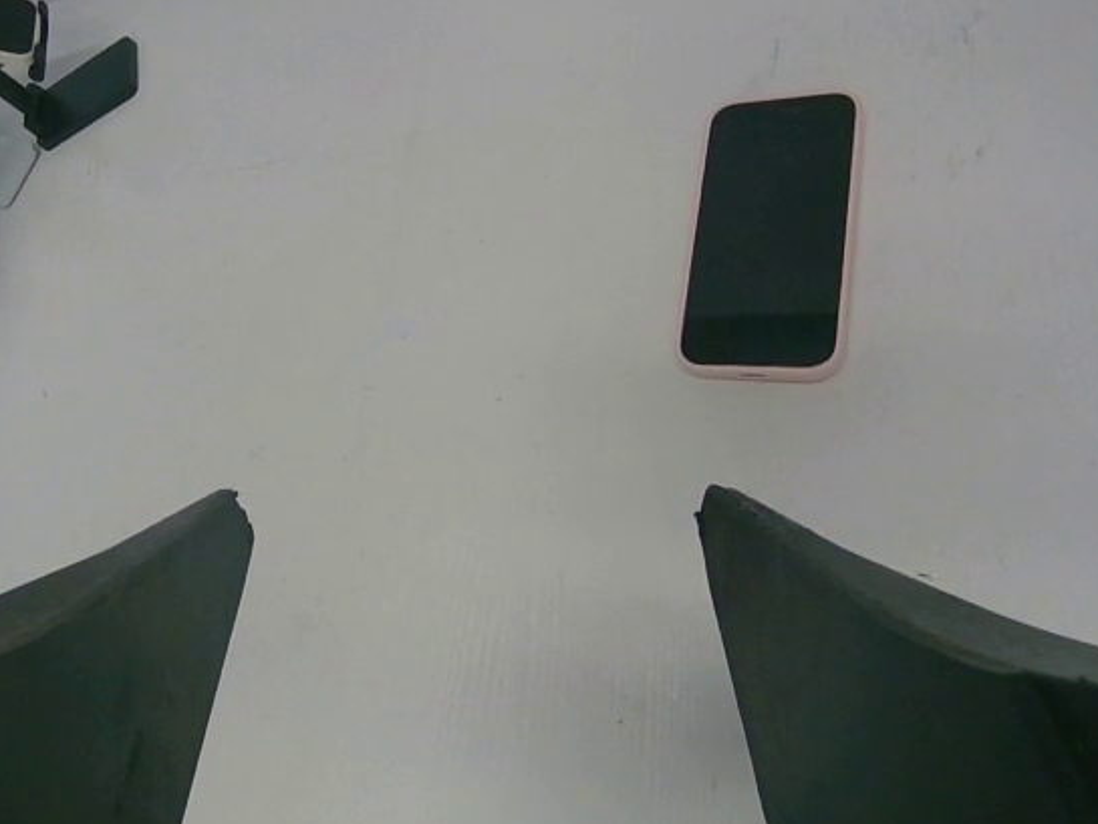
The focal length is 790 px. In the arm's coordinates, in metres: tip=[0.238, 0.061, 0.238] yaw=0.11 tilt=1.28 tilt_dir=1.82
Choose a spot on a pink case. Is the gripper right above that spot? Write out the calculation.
Pink case: at (804, 375)
Spot straight below the gripper: (701, 619)
Gap right in the picture ≈ 0.058 m
Gap up in the picture ≈ 0.103 m
Picture right, in the arm's axes = (cos(yaw), sin(yaw)) = (cos(0.11), sin(0.11)) = (0.994, 0.110)
Picture up, in the arm's axes = (-sin(yaw), cos(yaw)) = (-0.110, 0.994)
Move = gap right × picture right + gap up × picture up = 0.058 × (0.994, 0.110) + 0.103 × (-0.110, 0.994) = (0.046, 0.109) m
Target = tip + move = (0.238, 0.061) + (0.046, 0.109) = (0.284, 0.170) m
Length of the move = √(0.046² + 0.109²) = 0.118 m
Lined up (within 0.02 m)? 0.118 ≥ 0.02, so no
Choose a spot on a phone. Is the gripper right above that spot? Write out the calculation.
Phone: at (768, 291)
Spot straight below the gripper: (701, 619)
Gap right in the picture ≈ 0.047 m
Gap up in the picture ≈ 0.147 m
Picture right, in the arm's axes = (cos(yaw), sin(yaw)) = (cos(0.11), sin(0.11)) = (0.994, 0.110)
Picture up, in the arm's axes = (-sin(yaw), cos(yaw)) = (-0.110, 0.994)
Move = gap right × picture right + gap up × picture up = 0.047 × (0.994, 0.110) + 0.147 × (-0.110, 0.994) = (0.031, 0.151) m
Target = tip + move = (0.238, 0.061) + (0.031, 0.151) = (0.269, 0.212) m
Length of the move = √(0.031² + 0.151²) = 0.154 m
Lined up (within 0.02 m)? 0.154 ≥ 0.02, so no
